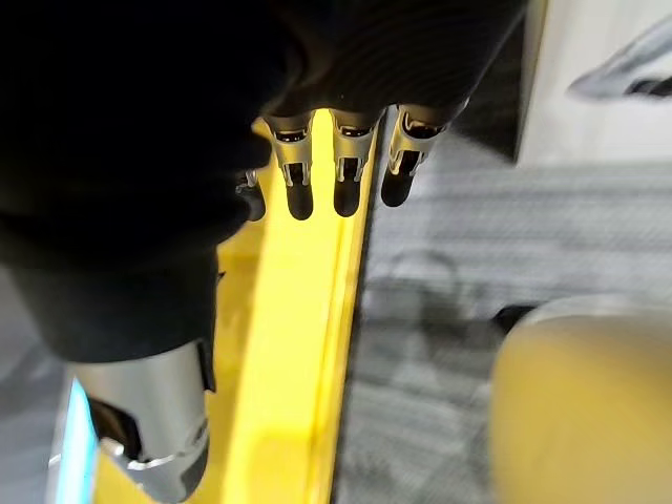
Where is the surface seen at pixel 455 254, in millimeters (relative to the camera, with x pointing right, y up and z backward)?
(233, 17, -560)

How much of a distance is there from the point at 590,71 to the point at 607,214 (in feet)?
0.767

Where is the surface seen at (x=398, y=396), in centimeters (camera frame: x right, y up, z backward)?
(13.4, -23.8, -56.6)

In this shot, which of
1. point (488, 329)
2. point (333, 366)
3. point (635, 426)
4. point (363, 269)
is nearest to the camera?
point (635, 426)

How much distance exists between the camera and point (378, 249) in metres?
0.627

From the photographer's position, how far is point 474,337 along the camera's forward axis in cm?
52.8

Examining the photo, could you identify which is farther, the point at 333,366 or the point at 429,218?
the point at 429,218

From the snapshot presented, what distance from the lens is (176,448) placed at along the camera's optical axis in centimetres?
5.9

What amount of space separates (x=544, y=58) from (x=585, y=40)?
3.6 cm

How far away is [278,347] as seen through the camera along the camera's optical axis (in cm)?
44.8

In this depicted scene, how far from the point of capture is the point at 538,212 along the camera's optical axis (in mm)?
508

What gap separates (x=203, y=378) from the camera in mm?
60

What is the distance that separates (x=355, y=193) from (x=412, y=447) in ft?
1.771

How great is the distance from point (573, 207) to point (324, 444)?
0.510 meters

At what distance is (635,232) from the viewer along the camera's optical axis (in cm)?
44.2

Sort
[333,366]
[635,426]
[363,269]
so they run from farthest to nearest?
[363,269], [333,366], [635,426]

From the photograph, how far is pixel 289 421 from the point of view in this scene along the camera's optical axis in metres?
0.423

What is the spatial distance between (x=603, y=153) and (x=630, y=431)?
0.492 meters

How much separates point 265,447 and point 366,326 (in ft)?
0.916

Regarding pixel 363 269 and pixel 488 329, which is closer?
pixel 488 329

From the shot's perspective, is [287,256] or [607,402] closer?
[607,402]

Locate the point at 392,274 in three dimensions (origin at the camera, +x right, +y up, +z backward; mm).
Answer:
(131, -20, -608)

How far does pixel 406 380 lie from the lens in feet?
1.852
